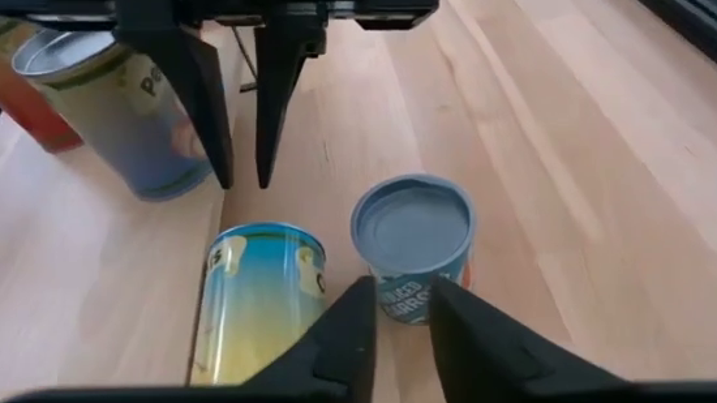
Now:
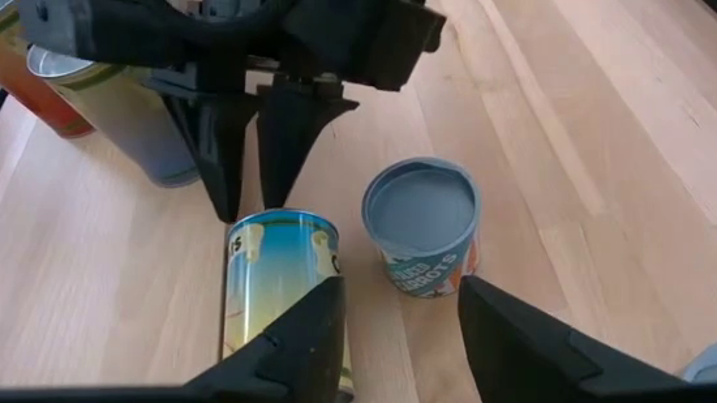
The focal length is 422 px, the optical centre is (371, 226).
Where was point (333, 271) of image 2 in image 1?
[318, 289]
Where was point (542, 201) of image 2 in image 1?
[539, 227]
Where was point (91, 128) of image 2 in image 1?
[79, 140]
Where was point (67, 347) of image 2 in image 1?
[19, 367]
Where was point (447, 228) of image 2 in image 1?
[441, 246]
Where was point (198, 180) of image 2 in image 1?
[183, 195]
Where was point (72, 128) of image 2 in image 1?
[59, 142]
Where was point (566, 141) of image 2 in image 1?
[562, 169]
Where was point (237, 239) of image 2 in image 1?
[217, 252]
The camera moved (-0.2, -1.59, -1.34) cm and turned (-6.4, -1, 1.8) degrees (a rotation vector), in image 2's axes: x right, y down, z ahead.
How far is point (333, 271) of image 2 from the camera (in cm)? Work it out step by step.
In image 1: (318, 289)
Lens distortion: small
Without the rotation = (318, 289) rotated by (6.4, 1, -1.8) degrees = (327, 243)
Disparity in y = 243 - 271 = -28 px
Pixels from centre = 243 - 226 = 17 px
Depth = (focal length × move down - pixels from centre × move ahead) / disparity = (422 × (-1.59) - 17 × (-1.34)) / (-28) = (-670.98 - (-22.78)) / (-28) = -648.2 / (-28) = 23.2 cm
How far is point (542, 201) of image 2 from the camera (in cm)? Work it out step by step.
In image 1: (539, 227)
Lens distortion: small
Without the rotation = (539, 227) rotated by (6.4, 1, -1.8) degrees = (548, 174)
Disparity in y = 174 - 201 = -27 px
Pixels from centre = 174 - 226 = -52 px
Depth = (focal length × move down - pixels from centre × move ahead) / disparity = (422 × (-1.59) - (-52) × (-1.34)) / (-27) = (-670.98 - 69.68) / (-27) = -740.66 / (-27) = 27.4 cm
